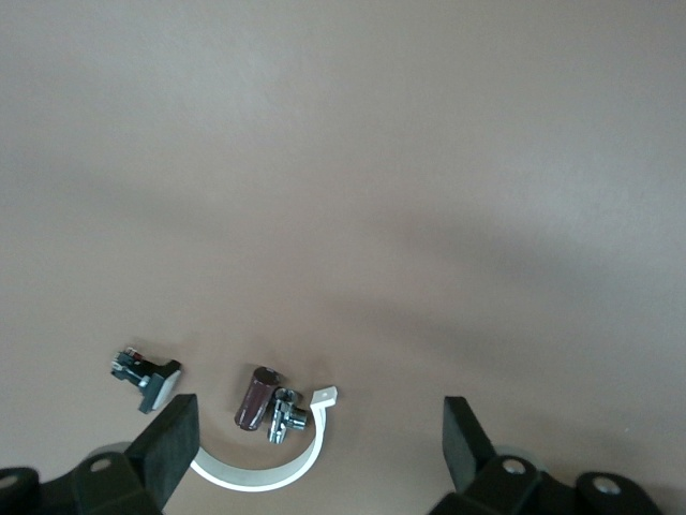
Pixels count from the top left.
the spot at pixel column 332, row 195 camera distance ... 0.39 metres.
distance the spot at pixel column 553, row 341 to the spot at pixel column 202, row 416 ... 0.39 metres.
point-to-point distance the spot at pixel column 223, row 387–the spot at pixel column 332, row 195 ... 0.24 metres.
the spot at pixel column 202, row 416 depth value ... 0.46 metres.
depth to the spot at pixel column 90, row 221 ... 0.40 metres.
